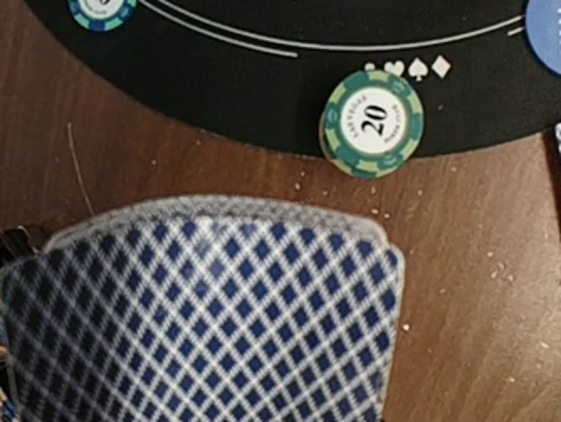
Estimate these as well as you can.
* **the surface at (44,278) depth estimate (cm):** 6.5
* **depth at the surface at (372,163) (cm):** 22.4
* **d(the surface at (44,278), the surface at (372,163)) (cm):** 17.4
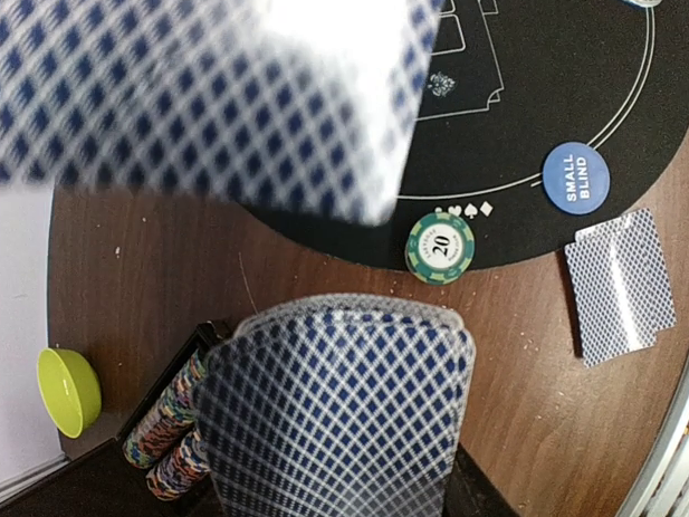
* **the surface at (490,78) depth estimate (cm):** 22.9
* **depth at the surface at (27,347) (cm):** 40.4
* **d(the surface at (592,174), the surface at (601,47)) (cm):** 10.2
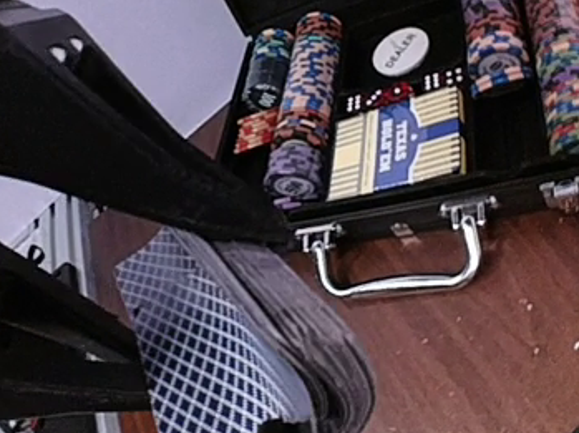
* **the surface at (118,299) depth estimate (cm):** 46.9
* **depth at the surface at (478,286) (cm):** 29.7
* **d(the surface at (458,136), the surface at (118,299)) (cm):** 31.2
